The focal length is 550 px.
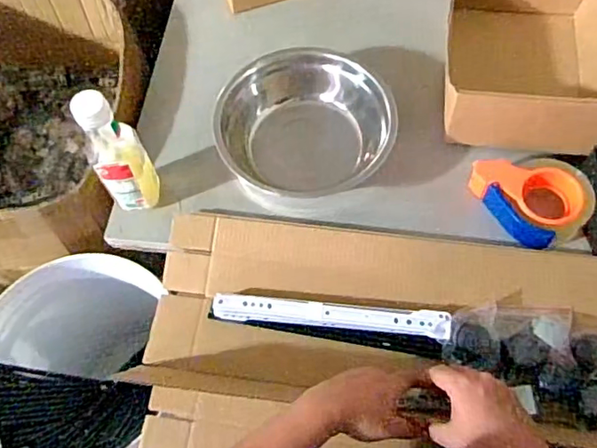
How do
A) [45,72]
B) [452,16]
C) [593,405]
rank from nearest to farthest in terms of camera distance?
1. [593,405]
2. [452,16]
3. [45,72]

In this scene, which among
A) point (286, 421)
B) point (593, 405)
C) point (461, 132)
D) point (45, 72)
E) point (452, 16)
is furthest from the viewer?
point (45, 72)

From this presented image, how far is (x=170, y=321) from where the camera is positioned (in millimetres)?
733

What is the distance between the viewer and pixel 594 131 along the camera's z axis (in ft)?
2.334

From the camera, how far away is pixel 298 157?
81.5 centimetres

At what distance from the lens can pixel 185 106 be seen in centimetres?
87.4

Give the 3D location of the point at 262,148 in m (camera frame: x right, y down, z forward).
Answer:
(-0.053, -0.111, 0.800)

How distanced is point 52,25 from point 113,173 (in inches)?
19.34

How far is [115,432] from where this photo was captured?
808mm

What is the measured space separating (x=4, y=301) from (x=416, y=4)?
79.2 cm

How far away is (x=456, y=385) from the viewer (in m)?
0.555

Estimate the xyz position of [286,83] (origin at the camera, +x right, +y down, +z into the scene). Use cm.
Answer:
(-1.7, -19.9, 77.5)

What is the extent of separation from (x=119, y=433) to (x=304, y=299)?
35.3cm

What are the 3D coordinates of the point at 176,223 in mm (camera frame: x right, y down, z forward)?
(-170, -1, 758)

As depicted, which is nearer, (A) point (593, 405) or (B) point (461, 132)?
(A) point (593, 405)

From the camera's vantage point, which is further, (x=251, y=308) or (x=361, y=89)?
(x=361, y=89)

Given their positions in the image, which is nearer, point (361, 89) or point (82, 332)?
point (361, 89)

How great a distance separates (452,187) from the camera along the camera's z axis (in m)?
0.789

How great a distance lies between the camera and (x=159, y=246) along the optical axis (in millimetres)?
756

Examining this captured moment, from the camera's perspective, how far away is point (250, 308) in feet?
2.317

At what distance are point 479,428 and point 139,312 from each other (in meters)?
0.616

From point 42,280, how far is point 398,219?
0.542m

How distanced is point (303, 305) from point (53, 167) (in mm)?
637
